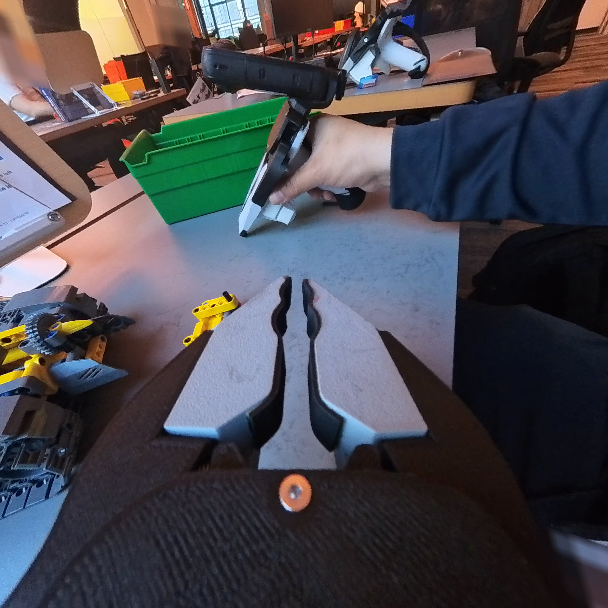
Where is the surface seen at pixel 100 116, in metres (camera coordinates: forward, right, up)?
(1.487, -1.147, 1.050)

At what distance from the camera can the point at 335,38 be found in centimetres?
439.7

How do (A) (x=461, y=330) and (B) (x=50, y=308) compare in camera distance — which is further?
(A) (x=461, y=330)

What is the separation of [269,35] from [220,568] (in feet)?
15.491

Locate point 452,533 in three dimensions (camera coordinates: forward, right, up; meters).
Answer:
(0.045, 0.025, -0.038)

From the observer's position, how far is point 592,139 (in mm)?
214

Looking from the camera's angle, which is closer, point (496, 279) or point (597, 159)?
point (597, 159)

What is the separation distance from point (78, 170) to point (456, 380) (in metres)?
2.243

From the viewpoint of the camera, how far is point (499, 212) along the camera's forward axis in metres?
0.262

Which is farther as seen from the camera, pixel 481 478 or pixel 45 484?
pixel 45 484

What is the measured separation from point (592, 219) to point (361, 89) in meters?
0.516

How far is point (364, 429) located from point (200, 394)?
0.142 feet

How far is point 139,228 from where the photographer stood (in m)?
0.433

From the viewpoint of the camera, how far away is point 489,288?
76.5 centimetres

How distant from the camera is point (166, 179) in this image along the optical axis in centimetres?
37.8

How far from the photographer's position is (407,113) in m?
0.547

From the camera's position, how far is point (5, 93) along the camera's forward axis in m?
1.448

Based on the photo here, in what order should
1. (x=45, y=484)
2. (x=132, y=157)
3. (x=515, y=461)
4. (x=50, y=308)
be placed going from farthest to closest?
(x=132, y=157), (x=515, y=461), (x=50, y=308), (x=45, y=484)

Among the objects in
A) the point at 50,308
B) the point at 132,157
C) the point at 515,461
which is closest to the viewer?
the point at 50,308

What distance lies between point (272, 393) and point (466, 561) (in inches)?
1.90

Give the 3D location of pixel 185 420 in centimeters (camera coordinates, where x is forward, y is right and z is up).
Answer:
(6.5, -2.9, -2.9)

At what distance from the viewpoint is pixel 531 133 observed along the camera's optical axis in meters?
0.226

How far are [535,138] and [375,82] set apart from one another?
467 millimetres
